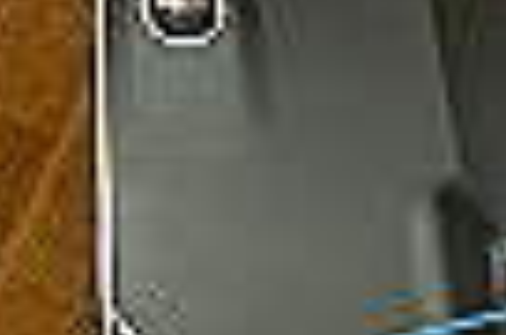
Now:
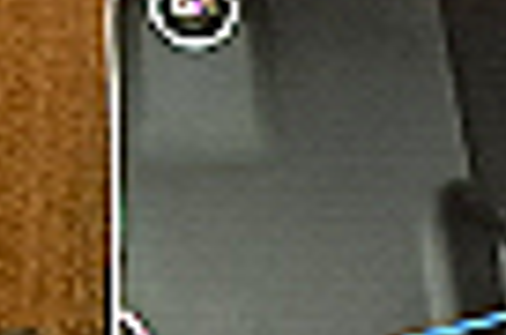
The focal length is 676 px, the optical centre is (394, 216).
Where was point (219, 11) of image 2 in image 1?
moved
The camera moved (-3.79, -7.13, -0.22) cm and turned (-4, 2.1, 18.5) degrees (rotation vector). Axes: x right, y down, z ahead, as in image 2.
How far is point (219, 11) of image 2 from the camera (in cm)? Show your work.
Match in image 1: it moved, so can't triangulate
Depth ~ 44.5 cm
